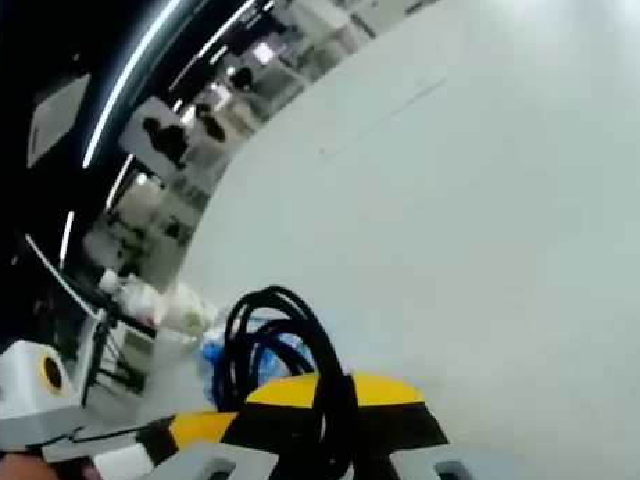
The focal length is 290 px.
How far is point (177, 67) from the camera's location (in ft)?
10.982

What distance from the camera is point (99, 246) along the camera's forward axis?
370.5cm

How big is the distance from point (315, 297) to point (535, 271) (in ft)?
0.645

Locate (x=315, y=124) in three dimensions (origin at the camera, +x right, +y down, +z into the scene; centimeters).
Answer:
(-1.0, -25.3, 60.7)

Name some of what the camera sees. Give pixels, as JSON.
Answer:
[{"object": "cable", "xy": [272, 346]}]

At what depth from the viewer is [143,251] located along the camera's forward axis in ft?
12.991

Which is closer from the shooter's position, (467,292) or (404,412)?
(404,412)

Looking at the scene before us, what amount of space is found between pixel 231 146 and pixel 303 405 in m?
2.691

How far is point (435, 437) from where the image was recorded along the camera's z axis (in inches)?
2.45

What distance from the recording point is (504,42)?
0.961 ft

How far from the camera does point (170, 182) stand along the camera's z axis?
12.138 ft

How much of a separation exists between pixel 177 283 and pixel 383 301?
0.295m

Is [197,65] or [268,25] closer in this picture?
[268,25]

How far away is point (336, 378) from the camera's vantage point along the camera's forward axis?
0.108 meters

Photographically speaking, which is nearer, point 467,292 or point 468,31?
point 467,292

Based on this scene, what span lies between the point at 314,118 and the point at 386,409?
2.167 feet

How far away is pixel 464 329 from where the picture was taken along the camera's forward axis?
0.164 meters

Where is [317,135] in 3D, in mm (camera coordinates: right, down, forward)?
(-6, -207, 556)
